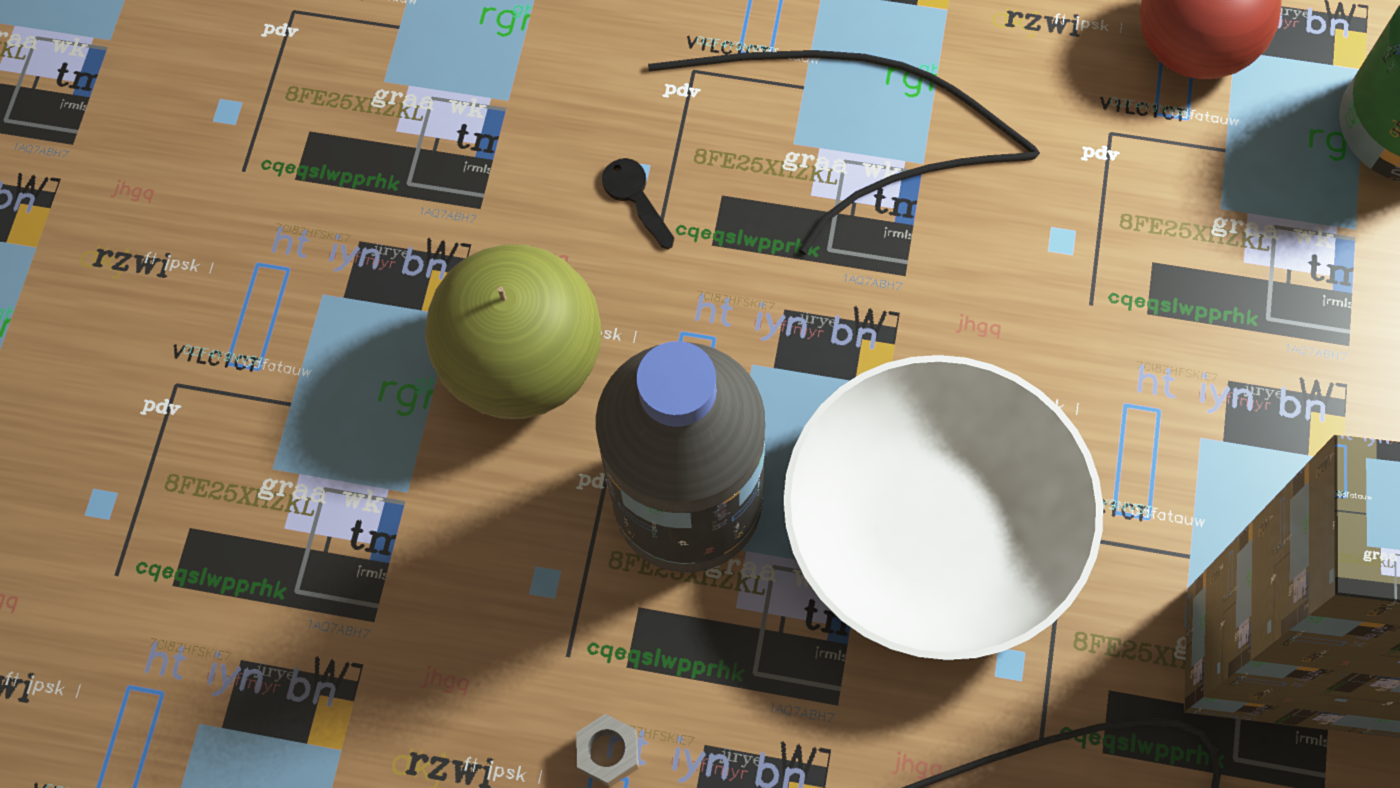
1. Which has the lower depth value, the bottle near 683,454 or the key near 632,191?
The bottle.
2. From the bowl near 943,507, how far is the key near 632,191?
21.9 centimeters.
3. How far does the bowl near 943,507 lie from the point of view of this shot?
78.9 centimeters.
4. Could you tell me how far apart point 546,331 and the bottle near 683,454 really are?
11.5 centimeters.
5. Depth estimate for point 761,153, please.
86.1 centimeters.
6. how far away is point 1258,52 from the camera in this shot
83.6 centimeters.
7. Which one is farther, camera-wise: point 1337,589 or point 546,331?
Point 546,331.
